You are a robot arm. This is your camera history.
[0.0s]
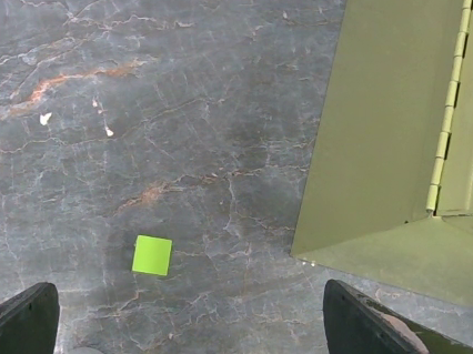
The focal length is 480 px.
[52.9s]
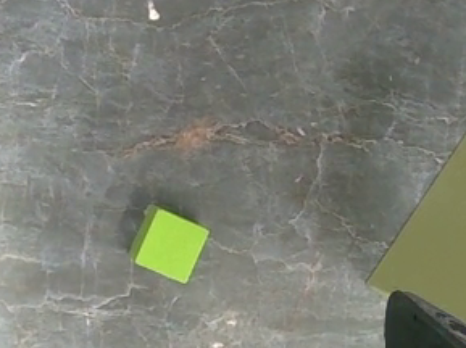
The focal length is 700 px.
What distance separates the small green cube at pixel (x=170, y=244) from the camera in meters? 0.292 m.
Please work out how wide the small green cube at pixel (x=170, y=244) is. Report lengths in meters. 0.028 m.
